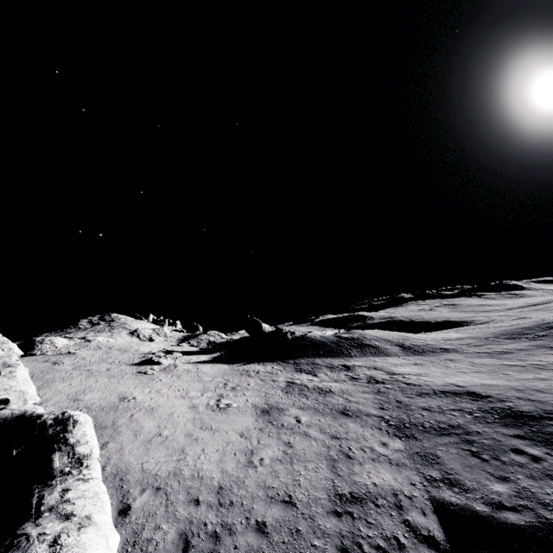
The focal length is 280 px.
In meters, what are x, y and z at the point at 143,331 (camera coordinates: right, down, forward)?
(-19.34, 8.00, 40.31)

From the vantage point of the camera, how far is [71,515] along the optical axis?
23.4 ft

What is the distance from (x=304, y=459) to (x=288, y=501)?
218cm

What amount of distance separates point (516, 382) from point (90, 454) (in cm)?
2049

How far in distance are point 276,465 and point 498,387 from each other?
1281 centimetres

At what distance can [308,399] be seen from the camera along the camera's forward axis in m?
17.0

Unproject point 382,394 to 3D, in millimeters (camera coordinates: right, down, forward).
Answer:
(6460, 7198, 16875)

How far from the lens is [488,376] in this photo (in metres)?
17.0

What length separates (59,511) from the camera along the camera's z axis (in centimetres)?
723

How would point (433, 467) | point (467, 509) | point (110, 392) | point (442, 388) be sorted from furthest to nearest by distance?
1. point (110, 392)
2. point (442, 388)
3. point (433, 467)
4. point (467, 509)

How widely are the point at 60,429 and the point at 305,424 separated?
10079 mm

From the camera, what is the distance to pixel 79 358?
2652 cm

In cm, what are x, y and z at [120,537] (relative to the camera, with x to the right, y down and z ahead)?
(-409, 685, 725)

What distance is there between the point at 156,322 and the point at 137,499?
4426 centimetres

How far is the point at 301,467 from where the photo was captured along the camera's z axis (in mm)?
9594

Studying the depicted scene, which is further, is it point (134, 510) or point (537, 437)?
point (537, 437)

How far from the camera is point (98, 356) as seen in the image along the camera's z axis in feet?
91.3

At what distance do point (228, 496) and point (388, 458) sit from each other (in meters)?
5.58

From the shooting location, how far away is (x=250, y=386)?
20.5 meters

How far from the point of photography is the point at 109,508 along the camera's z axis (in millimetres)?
8086

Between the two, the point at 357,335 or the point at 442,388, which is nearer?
the point at 442,388

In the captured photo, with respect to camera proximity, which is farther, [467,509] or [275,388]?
[275,388]

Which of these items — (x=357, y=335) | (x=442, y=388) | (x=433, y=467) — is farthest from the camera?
(x=357, y=335)
